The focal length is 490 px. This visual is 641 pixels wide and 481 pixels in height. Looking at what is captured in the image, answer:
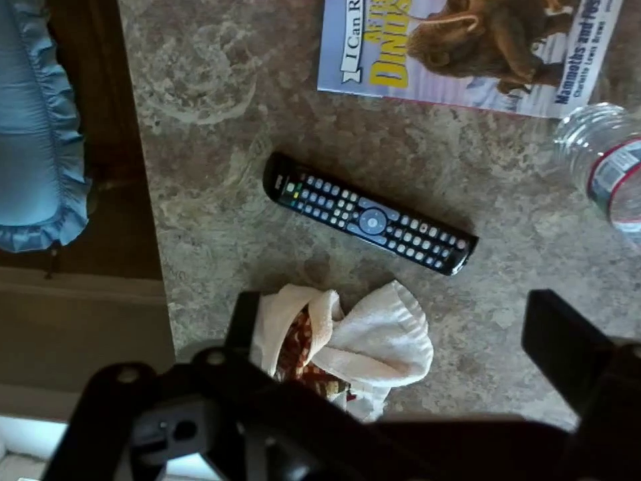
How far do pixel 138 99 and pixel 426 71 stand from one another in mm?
267

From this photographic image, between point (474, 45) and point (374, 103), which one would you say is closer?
point (474, 45)

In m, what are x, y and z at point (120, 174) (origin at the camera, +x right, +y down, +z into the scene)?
(-0.335, -0.110, 0.811)

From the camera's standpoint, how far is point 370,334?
524mm

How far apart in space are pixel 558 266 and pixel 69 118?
1.923 ft

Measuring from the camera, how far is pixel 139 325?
1.026 meters

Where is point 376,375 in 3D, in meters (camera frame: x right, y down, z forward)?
(0.060, 0.144, 0.521)

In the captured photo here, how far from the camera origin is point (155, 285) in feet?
3.804

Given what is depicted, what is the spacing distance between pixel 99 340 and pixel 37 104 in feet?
1.836

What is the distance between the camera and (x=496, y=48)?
0.397 metres

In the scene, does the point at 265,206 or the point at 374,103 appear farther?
the point at 265,206

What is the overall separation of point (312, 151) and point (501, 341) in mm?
289

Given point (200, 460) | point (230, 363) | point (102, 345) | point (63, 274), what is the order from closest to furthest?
point (230, 363)
point (200, 460)
point (102, 345)
point (63, 274)

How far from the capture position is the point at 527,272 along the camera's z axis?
495 mm

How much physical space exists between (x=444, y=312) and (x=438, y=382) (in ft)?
0.321

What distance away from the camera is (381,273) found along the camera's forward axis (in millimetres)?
520

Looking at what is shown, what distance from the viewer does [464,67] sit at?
1.341ft

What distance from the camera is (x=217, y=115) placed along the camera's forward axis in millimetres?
461

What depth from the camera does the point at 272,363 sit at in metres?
0.476

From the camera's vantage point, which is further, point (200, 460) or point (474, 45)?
point (200, 460)

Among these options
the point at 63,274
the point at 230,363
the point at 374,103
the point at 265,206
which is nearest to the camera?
the point at 230,363

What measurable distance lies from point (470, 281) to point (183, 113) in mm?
331

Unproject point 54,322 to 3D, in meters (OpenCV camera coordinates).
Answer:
(-0.587, 0.180, 1.061)
